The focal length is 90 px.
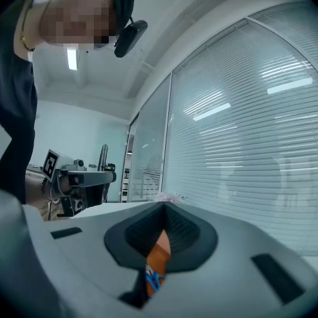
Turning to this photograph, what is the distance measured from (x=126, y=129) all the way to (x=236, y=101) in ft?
8.005

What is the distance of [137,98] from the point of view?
2090 mm

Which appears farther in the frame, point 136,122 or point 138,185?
point 136,122

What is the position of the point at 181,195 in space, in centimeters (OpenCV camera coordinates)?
(15.4, 25.1, 60.9)

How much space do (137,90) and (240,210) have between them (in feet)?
9.703

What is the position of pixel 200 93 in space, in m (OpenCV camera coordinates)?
(0.285, -0.460, 0.537)

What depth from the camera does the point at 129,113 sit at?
242.7 centimetres

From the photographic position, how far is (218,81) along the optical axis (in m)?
0.409

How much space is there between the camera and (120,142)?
2.298 m

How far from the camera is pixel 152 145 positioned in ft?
3.364

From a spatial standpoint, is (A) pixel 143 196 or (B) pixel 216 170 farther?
(A) pixel 143 196

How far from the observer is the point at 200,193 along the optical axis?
1.599 ft

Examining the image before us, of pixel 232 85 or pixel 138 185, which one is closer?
pixel 232 85

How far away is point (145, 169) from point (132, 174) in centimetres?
46.1

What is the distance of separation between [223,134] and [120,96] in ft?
9.479

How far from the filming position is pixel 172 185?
701 mm

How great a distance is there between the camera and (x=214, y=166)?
42.9 cm
